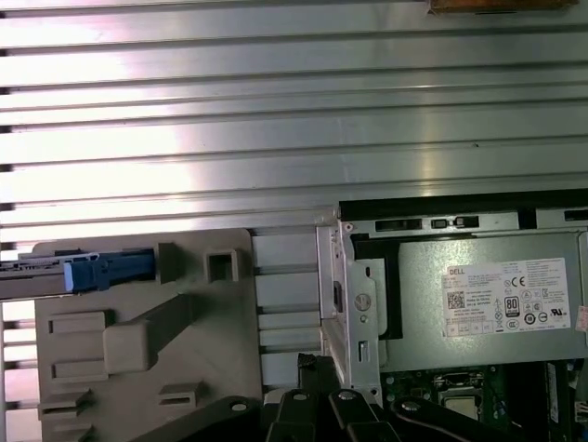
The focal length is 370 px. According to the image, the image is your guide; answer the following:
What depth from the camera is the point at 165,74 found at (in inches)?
14.99

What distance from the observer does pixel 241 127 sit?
14.96 inches

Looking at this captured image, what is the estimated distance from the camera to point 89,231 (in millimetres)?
372

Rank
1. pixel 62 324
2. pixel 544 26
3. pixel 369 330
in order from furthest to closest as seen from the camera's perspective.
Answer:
1. pixel 544 26
2. pixel 62 324
3. pixel 369 330

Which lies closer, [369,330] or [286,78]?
[369,330]

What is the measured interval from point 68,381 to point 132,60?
32.6cm

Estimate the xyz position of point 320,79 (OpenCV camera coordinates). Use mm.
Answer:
(27, -147, 384)

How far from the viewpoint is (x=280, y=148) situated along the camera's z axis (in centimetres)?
38.0

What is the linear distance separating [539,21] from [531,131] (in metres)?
0.119

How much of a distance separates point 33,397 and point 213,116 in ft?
1.100

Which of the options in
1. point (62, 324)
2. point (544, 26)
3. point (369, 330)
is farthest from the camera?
point (544, 26)

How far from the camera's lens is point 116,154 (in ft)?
1.234

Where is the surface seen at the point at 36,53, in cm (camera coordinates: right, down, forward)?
(-26.7, -17.4, 38.0)

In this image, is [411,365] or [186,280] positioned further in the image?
[186,280]

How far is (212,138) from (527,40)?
35.1 cm

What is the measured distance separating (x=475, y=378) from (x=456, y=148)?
9.08 inches

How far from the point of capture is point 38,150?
0.375 metres

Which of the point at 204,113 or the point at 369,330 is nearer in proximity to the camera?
the point at 369,330

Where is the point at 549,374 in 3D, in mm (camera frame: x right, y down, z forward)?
(241, 144, 339)

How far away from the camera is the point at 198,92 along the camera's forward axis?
381 millimetres

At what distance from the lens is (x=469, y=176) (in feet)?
1.255

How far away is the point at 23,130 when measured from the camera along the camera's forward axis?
0.376m

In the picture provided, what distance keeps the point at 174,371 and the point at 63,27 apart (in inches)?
14.62
